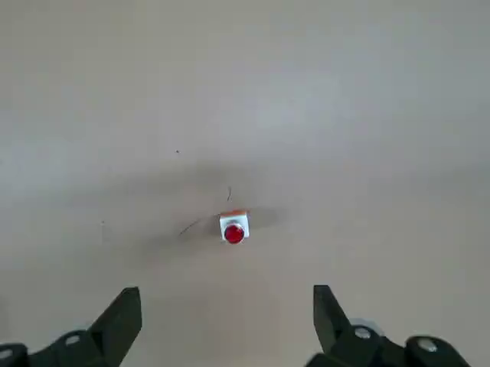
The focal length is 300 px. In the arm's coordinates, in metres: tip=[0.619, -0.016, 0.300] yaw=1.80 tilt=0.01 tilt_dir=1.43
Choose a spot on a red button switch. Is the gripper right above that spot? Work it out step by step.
Red button switch: at (233, 228)
Spot straight below the gripper: (239, 197)
Error right in the image ≈ -0.006 m
Error up in the image ≈ -0.025 m
Image right, in the arm's axes = (cos(yaw), sin(yaw)) = (cos(1.80), sin(1.80)) = (-0.227, 0.974)
Image up, in the arm's axes = (-sin(yaw), cos(yaw)) = (-0.974, -0.227)
Move = error right × image right + error up × image up = -0.006 × (-0.227, 0.974) + (-0.025) × (-0.974, -0.227) = (0.026, 0.000) m
New position = tip + move = (0.619, -0.016) + (0.026, 0.000) = (0.645, -0.016) m
Distance to move = √(0.026² + 0.000²) = 0.026 m
Lined up (within 0.02 m)? 0.026 ≥ 0.02, so no
